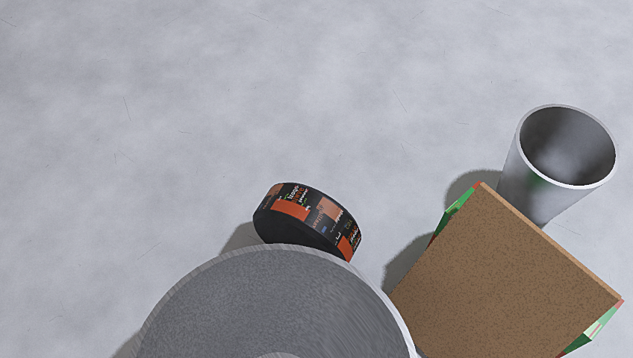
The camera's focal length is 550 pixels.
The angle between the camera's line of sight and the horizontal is 60°.
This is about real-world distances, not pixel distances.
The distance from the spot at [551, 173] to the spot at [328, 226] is 234 millimeters.
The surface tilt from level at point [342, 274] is 62°.
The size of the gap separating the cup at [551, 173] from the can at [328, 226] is 136 millimeters.
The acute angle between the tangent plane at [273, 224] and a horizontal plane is 90°.
